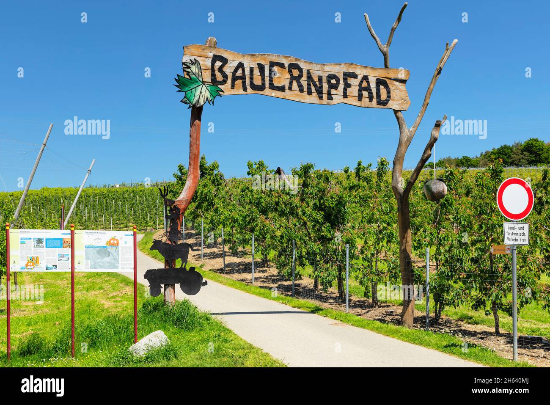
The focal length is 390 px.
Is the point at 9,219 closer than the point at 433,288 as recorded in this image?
No

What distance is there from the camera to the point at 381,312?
458 inches

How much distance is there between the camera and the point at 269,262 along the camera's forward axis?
858 inches

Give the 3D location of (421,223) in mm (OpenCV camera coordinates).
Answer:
(4231, 611, 11242)

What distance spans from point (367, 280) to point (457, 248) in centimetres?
339

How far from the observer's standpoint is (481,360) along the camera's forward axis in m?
6.48

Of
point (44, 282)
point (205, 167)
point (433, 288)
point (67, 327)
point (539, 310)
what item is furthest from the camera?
point (205, 167)

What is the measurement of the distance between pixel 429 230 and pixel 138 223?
51060 millimetres

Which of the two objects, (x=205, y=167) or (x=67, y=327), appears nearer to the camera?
(x=67, y=327)

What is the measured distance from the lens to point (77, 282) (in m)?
18.0

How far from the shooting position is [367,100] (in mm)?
9188

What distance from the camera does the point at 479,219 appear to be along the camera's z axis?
8859mm

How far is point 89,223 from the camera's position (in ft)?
178

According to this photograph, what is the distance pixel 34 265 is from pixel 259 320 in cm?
497

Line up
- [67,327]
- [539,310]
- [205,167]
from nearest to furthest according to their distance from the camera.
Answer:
1. [67,327]
2. [539,310]
3. [205,167]

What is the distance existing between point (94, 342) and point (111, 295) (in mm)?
8047

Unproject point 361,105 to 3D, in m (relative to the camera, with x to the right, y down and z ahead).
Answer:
(2.04, -2.28, 9.14)

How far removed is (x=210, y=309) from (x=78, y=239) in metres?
4.51

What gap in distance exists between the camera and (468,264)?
28.1 ft

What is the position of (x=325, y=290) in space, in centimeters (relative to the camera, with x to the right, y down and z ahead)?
(165, 283, 1258)

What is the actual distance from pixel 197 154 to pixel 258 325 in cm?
412

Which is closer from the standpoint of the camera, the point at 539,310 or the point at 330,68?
the point at 330,68

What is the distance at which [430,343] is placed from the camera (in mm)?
7480
